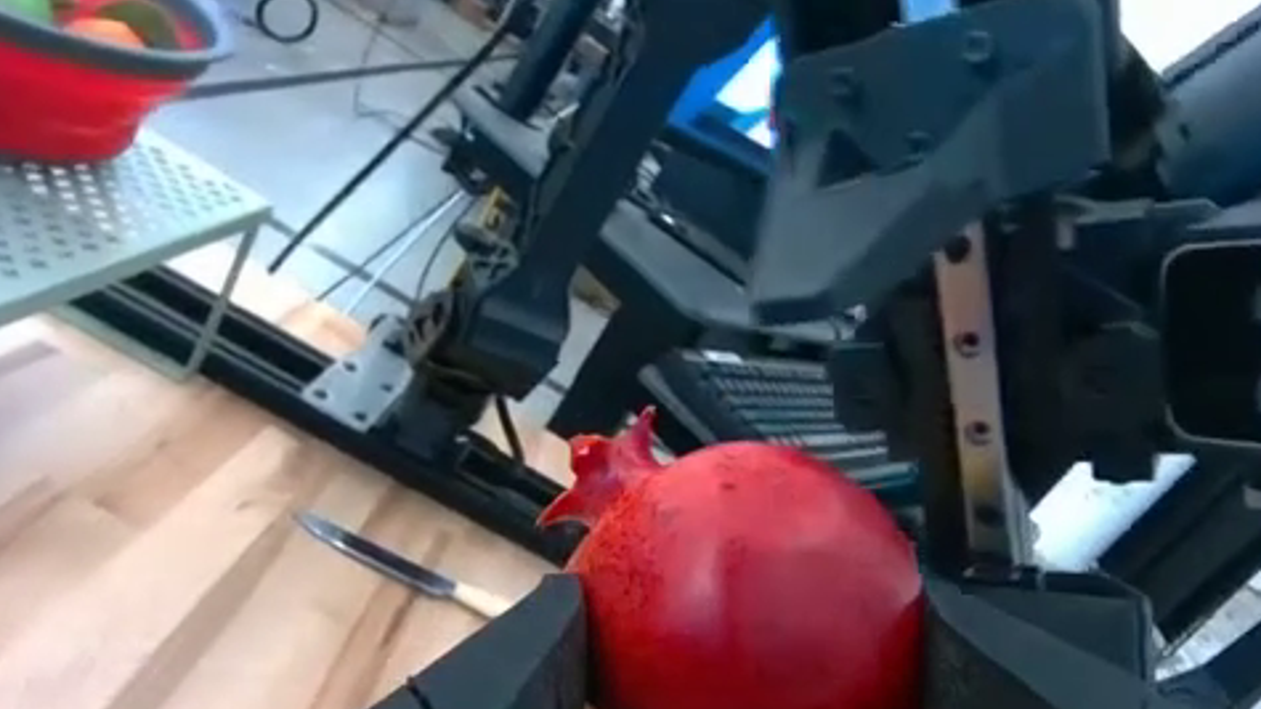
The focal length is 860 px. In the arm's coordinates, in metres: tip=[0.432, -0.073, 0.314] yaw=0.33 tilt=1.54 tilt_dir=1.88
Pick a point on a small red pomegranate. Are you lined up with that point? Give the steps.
Small red pomegranate: pixel (744, 564)
Spot straight below the gripper: (750, 614)
Error right in the image ≈ -0.009 m
Error up in the image ≈ -0.010 m, ignoring height (the point only appears above the landing spot because of the viewpoint)
Image right, in the arm's axes = (cos(yaw), sin(yaw)) = (cos(0.33), sin(0.33)) = (0.946, 0.324)
Image up, in the arm's axes = (-sin(yaw), cos(yaw)) = (-0.324, 0.946)
Move = error right × image right + error up × image up = -0.009 × (0.946, 0.324) + (-0.010) × (-0.324, 0.946) = (-0.005, -0.012) m
New position = tip + move = (0.432, -0.073) + (-0.005, -0.012) = (0.427, -0.085) m
Distance to move = √((-0.005)² + (-0.012)²) = 0.013 m
Lined up (within 0.02 m)? 0.013 < 0.02, so yes
